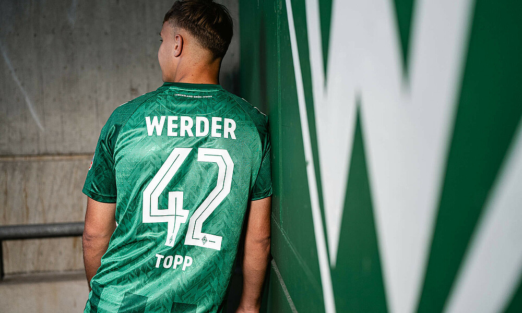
Give the 3D distance separating the jersey sleeve at <103, 169> and the jersey collar at <191, 86>. Spell it out.
=> three hundred seven millimetres
Actual length of the jersey collar at <191, 86>, please. Spell it out.
=> one hundred sixty-four millimetres
So how far away from us is the jersey sleeve at <103, 169> in this picture? Spell it out.
=> one thousand one hundred six millimetres
Range to the jersey collar at <191, 86>? Spell it out.
=> one thousand one hundred twelve millimetres
